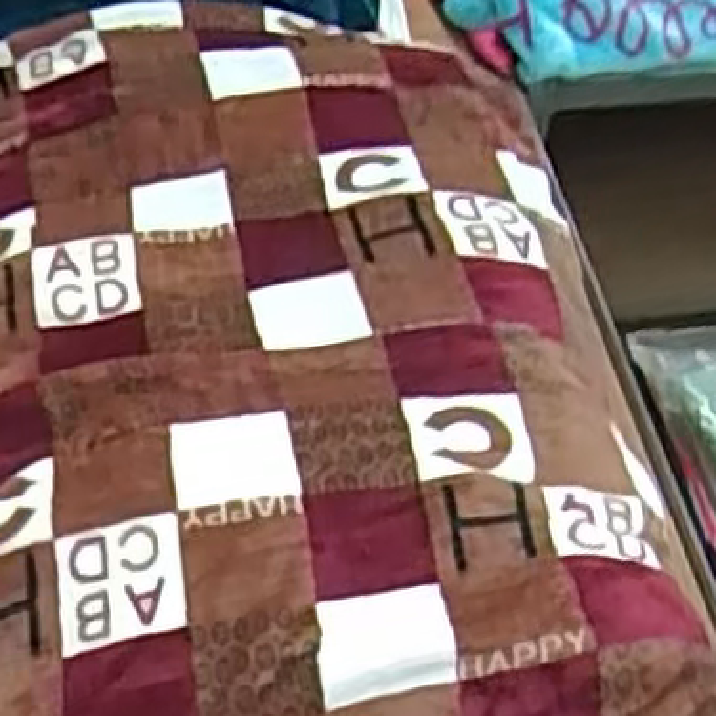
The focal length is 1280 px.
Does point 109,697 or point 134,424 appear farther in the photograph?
point 134,424

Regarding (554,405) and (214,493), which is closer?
(214,493)

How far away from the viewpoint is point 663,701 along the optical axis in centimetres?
72.9

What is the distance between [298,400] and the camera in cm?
86.4

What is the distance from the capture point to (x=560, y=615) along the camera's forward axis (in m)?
0.75

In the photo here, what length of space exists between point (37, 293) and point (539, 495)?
0.40 meters

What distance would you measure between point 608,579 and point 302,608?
0.620ft

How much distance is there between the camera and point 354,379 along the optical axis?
0.88 meters

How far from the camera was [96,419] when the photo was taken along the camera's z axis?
33.63 inches

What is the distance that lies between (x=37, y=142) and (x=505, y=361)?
44.3cm

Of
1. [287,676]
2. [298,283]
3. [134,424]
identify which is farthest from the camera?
[298,283]

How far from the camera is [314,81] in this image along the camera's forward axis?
111.8 centimetres

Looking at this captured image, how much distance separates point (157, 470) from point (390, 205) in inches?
12.29

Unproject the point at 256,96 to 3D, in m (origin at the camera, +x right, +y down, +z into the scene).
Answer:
(-0.086, -0.219, 1.097)

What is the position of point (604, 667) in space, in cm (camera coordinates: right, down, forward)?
(14.2, 17.9, 73.6)

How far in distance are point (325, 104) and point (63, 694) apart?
563mm

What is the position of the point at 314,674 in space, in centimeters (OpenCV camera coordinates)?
(-2.6, 18.4, 73.3)

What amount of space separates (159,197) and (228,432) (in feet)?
0.87

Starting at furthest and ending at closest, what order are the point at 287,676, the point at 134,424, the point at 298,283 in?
the point at 298,283
the point at 134,424
the point at 287,676

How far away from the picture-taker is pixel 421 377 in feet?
2.91

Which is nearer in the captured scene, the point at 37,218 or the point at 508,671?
the point at 508,671

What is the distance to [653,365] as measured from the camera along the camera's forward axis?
1.07 meters

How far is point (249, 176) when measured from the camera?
3.467ft
